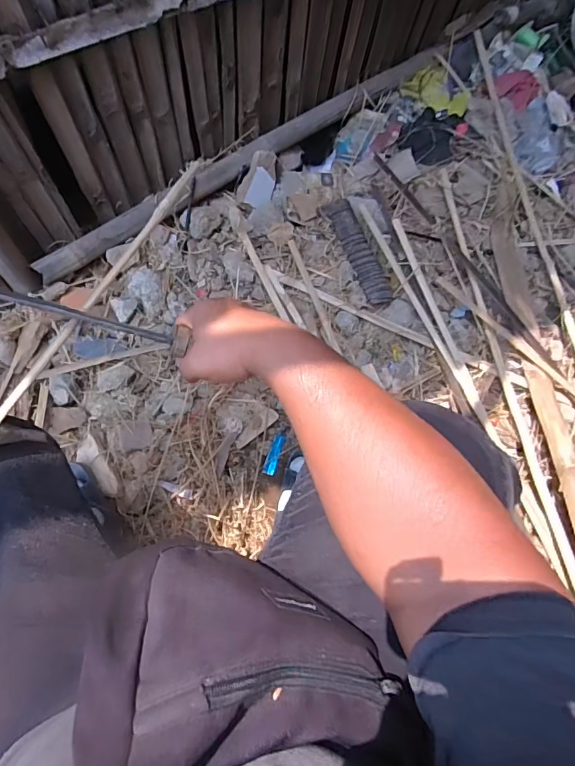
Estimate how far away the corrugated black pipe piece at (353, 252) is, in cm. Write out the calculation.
Edge pixels: (334, 201), (386, 305)
Actual span ≈ 21.5 cm
Apparent span = √((386 - 334)² + (305 - 201)²) = 116 px
Focal length ≈ 450 px
Depth = focal length · actual span / apparent span = 450 · 21.5 / 116 = 83.4 cm
